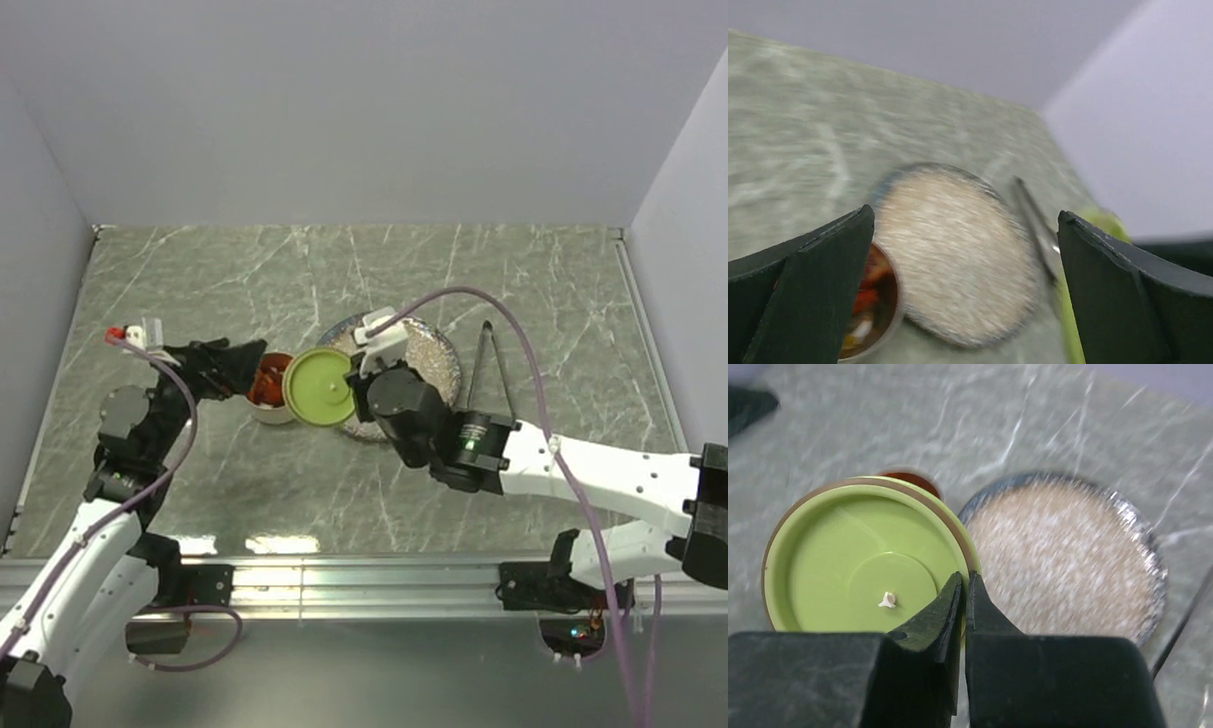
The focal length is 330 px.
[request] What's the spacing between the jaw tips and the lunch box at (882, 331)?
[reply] 7.8 inches
